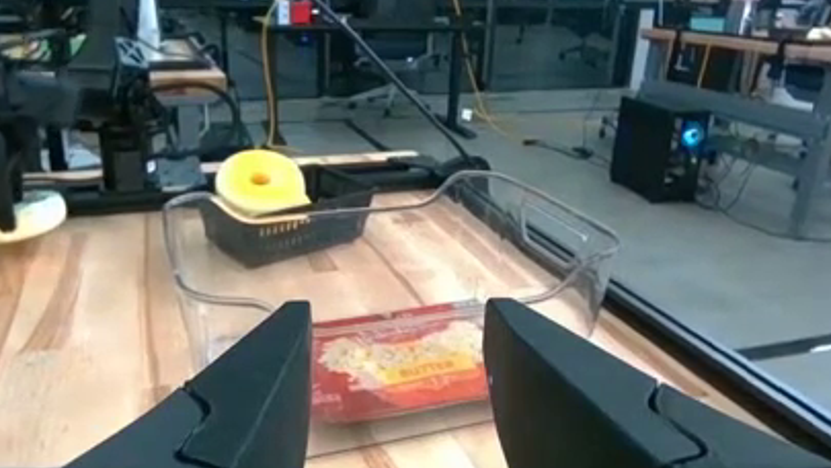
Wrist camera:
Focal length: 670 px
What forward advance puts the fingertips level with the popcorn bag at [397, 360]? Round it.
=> That'd be 10 inches.
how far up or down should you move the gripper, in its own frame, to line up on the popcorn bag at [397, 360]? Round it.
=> Move 7 inches down.
